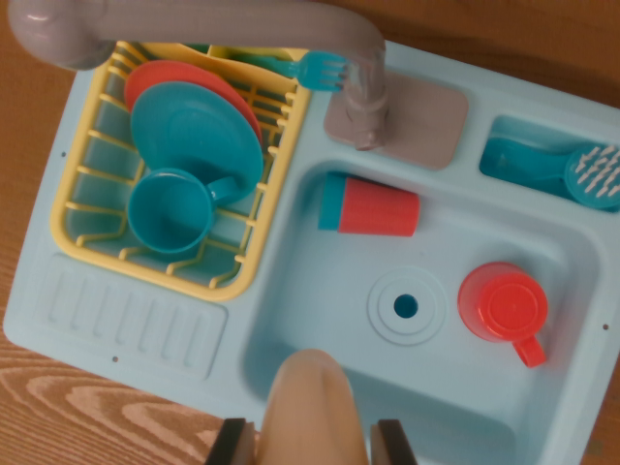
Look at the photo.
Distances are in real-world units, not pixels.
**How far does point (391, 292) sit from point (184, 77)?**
around 212 mm

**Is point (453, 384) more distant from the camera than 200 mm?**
yes

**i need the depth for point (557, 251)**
around 428 mm

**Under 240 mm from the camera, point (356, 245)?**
no

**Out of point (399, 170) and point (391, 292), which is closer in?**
point (399, 170)

